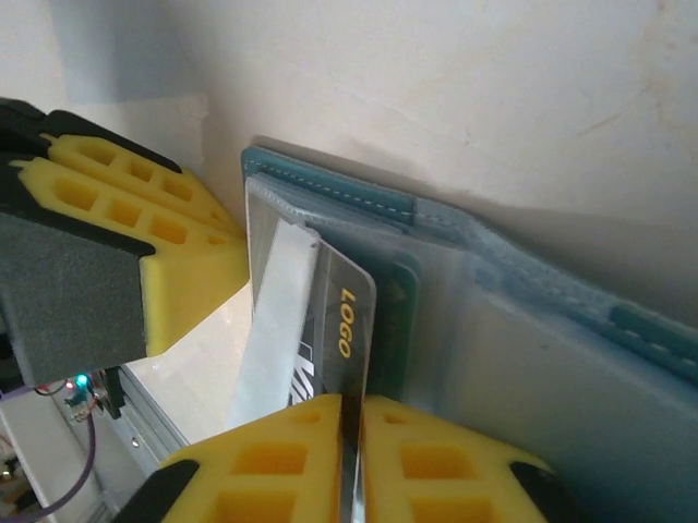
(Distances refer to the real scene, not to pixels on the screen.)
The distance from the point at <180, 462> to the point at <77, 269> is 2.4 in.
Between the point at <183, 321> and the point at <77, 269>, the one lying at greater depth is the point at <183, 321>.
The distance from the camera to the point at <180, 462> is 2.5 in.
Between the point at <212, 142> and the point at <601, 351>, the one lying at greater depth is the point at <212, 142>.
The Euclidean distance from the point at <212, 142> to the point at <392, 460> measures 4.2 in.
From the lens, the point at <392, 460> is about 2.6 in away.
